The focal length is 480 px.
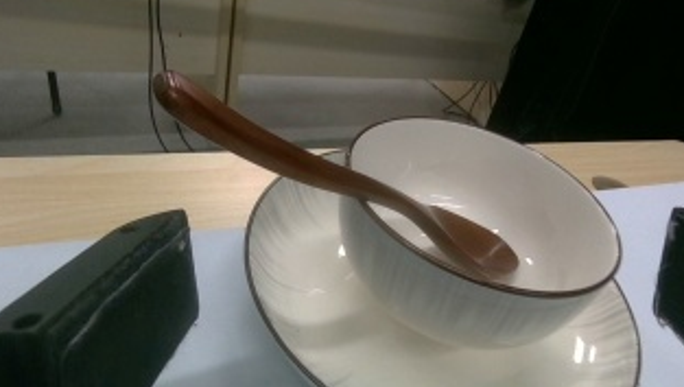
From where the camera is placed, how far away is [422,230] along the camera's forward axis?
18.1 cm

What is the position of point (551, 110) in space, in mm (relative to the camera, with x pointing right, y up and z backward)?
(670, 265, -1465)

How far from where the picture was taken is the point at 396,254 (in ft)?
0.51

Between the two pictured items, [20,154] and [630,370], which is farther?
[20,154]

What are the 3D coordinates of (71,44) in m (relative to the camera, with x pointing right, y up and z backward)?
(-0.630, 0.347, -1.154)

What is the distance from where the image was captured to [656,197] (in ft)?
1.27

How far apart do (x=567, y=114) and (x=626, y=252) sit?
4.333ft

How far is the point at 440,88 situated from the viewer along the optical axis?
7.309ft

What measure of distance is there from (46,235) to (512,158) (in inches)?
9.19

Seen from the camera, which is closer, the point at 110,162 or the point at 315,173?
the point at 315,173

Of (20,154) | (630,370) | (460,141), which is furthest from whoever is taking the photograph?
(20,154)

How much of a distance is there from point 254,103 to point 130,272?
5.638 ft

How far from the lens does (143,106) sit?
1.55 meters

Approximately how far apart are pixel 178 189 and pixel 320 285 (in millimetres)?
126

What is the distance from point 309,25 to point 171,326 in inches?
57.01

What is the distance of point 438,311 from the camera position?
157mm

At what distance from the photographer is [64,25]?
112.2 centimetres

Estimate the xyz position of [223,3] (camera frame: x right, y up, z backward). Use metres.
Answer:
(-0.306, 0.497, -1.264)

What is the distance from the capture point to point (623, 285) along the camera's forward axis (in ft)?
0.91

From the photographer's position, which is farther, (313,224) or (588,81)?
(588,81)

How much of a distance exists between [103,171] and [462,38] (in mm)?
1663

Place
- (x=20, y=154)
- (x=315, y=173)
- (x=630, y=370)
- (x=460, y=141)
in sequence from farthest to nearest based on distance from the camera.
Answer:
(x=20, y=154) > (x=460, y=141) > (x=630, y=370) > (x=315, y=173)

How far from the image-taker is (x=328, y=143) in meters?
1.68
